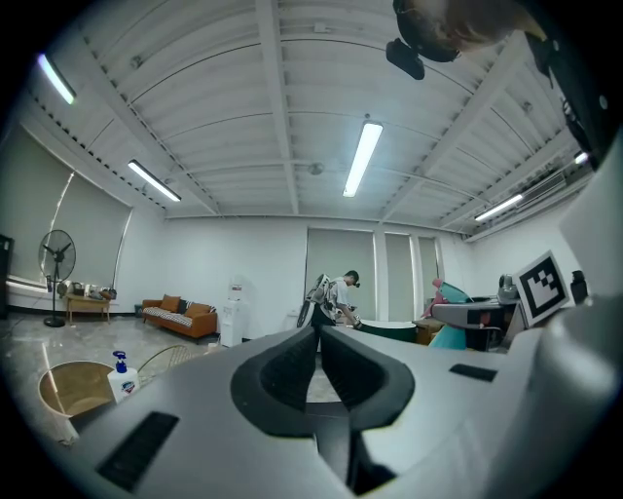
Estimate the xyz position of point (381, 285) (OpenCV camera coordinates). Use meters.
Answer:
(1.420, 0.717, 2.868)

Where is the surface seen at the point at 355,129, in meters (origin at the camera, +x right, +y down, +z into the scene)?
(0.468, -1.336, 1.309)

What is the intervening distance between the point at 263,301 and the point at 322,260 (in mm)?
1444

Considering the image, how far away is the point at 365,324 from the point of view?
218.8 cm

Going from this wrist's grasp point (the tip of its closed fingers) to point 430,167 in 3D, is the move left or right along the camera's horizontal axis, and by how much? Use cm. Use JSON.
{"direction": "right", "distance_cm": 151.4}

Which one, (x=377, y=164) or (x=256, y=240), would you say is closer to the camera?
(x=377, y=164)

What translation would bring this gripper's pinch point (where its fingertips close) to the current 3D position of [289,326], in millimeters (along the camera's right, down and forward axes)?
(-384, 1173, 2083)

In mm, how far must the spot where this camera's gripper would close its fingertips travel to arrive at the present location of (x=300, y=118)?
1823

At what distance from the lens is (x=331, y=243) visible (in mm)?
3136

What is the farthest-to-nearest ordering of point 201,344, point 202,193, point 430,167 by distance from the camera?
point 202,193
point 201,344
point 430,167

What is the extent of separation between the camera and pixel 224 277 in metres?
2.75

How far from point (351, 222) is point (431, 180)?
1.80 m

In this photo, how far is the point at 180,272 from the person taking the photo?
2691mm

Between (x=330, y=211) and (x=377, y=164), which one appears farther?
(x=330, y=211)

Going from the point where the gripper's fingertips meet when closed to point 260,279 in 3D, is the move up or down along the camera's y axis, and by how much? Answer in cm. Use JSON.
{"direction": "down", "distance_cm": 51.1}

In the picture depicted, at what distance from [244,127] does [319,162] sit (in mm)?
962

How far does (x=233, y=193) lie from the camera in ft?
8.32

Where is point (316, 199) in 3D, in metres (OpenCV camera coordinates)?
(0.073, -0.990, 2.734)

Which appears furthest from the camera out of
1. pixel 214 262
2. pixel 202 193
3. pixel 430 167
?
pixel 214 262

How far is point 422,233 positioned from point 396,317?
214.8 centimetres

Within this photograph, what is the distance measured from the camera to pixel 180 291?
258.7 cm

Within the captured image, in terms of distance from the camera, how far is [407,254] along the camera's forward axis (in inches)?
122.30

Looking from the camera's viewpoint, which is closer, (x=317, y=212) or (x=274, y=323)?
(x=274, y=323)

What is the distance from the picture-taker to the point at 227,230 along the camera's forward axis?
299.0cm

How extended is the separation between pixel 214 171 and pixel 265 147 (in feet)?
3.34

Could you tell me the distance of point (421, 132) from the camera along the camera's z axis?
1.16 metres

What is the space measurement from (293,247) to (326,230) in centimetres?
81.6
